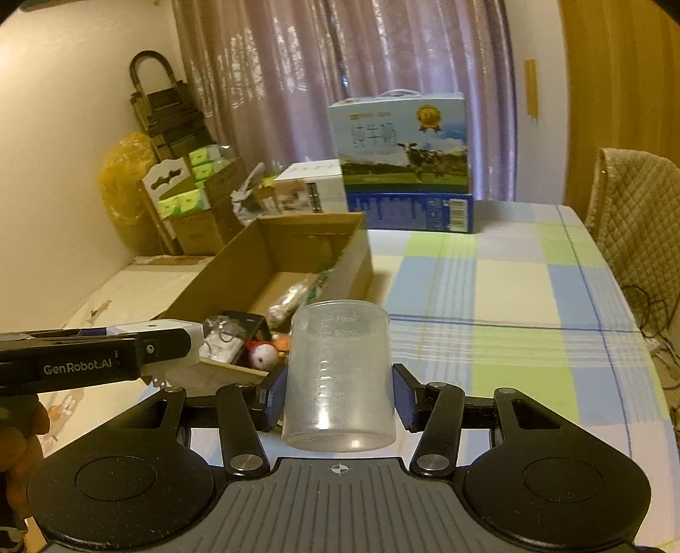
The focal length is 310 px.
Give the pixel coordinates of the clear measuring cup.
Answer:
(340, 370)

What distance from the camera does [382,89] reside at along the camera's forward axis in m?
1.374

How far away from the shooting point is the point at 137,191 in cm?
132.6

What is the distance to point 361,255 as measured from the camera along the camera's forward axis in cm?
50.7

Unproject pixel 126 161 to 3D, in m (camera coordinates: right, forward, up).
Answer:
(-1.086, 1.250, 0.677)

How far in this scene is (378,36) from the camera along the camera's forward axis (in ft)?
3.860

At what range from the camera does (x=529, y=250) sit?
0.568 m

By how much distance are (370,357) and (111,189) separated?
1.764m

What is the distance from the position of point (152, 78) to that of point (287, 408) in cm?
226.2

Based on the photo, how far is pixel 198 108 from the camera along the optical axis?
176.0cm

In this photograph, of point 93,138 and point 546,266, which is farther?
point 93,138

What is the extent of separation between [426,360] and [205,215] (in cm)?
117.4

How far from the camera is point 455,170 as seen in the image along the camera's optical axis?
1.890ft

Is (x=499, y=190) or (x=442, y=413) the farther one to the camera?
(x=499, y=190)

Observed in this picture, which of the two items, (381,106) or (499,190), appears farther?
(499,190)

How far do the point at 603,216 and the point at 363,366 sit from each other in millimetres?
855

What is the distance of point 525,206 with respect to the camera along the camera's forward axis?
716 millimetres

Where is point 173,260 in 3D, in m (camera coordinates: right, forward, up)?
(-0.834, 1.442, 0.170)
